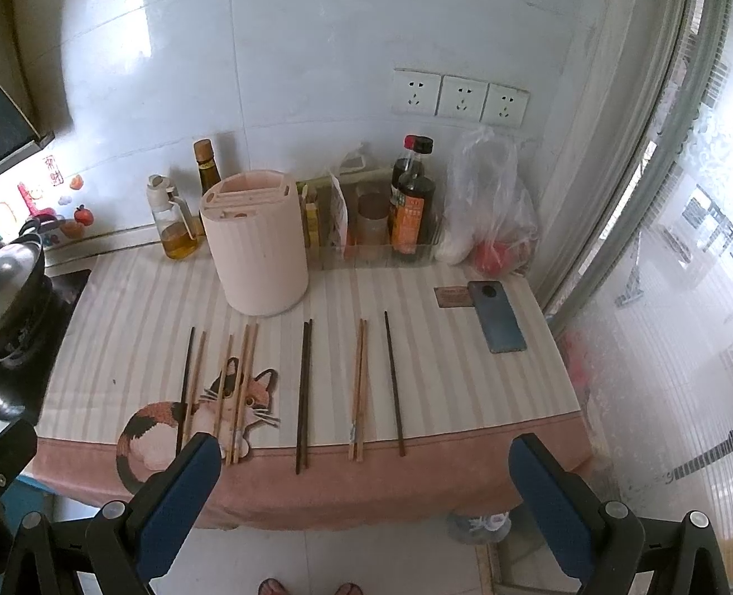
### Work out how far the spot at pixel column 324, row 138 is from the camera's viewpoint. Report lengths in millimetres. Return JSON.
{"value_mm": 582}

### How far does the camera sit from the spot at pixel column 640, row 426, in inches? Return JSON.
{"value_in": 17.0}

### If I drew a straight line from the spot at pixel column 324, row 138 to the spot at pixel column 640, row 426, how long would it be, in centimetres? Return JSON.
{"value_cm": 77.1}

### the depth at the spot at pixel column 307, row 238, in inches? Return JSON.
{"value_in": 23.6}

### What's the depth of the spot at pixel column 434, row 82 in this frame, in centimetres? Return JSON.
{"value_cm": 50.7}

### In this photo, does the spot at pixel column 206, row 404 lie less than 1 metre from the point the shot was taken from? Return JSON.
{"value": true}

